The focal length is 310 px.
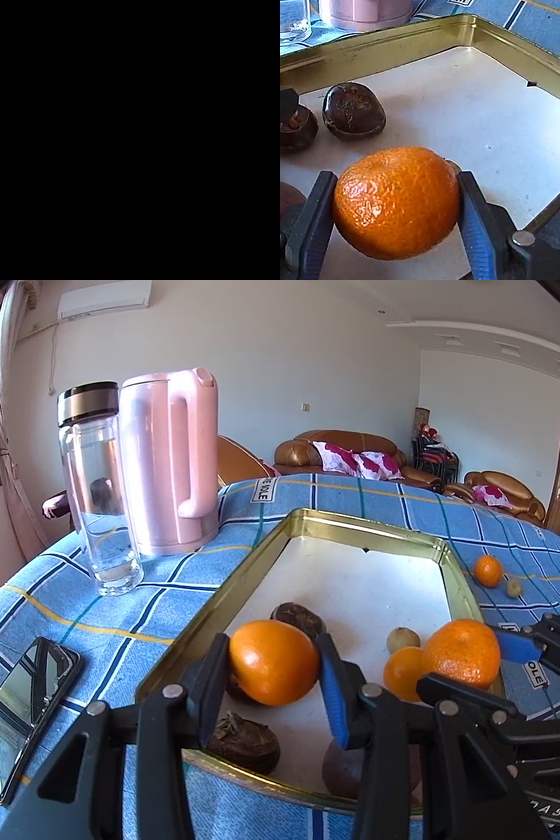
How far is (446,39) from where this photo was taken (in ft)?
1.009

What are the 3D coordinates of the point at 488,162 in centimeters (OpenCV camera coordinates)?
(4.7, 1.6, 20.8)

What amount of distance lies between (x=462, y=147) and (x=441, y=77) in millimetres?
89

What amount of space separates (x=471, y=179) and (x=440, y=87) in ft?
0.560

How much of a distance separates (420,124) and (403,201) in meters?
0.141

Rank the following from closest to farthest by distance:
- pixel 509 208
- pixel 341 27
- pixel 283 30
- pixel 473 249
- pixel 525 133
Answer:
pixel 473 249 → pixel 509 208 → pixel 525 133 → pixel 283 30 → pixel 341 27

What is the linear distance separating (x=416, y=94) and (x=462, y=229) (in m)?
0.172

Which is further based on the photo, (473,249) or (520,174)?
(520,174)

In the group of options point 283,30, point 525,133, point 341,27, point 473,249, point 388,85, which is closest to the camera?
point 473,249

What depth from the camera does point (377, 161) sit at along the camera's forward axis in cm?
10.6

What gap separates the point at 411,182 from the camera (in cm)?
9.8

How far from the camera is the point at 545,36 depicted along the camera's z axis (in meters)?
0.331

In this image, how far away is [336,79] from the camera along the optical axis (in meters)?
0.253

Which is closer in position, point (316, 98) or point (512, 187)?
point (512, 187)

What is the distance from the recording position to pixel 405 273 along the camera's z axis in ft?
0.479

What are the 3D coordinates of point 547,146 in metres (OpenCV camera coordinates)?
(0.097, 0.007, 0.219)

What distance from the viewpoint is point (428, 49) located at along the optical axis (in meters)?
0.301

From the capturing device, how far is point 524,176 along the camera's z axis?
0.199m

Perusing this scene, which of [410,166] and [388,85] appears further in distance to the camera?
[388,85]

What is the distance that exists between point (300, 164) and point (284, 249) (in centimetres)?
12.6

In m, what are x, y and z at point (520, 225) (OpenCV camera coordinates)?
(0.061, 0.052, 0.171)

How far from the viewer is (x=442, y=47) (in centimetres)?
31.2

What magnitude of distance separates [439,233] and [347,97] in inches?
5.23
